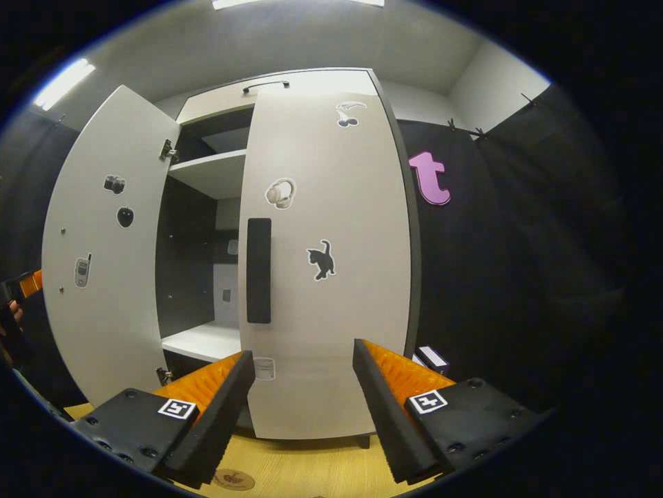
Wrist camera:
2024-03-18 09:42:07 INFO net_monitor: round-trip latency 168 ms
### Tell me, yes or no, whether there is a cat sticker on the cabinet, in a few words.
Yes, there is one.

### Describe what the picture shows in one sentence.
A wide-angle view past two black and orange gripper fingers shows a white cabinet decorated with stickers, with its left door open, next to a dark wall with a pink letter t on it.

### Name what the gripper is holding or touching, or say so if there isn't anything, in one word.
Nothing

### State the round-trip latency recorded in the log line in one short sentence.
The round-trip latency was 168 ms.

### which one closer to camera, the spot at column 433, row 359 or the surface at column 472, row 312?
the spot at column 433, row 359

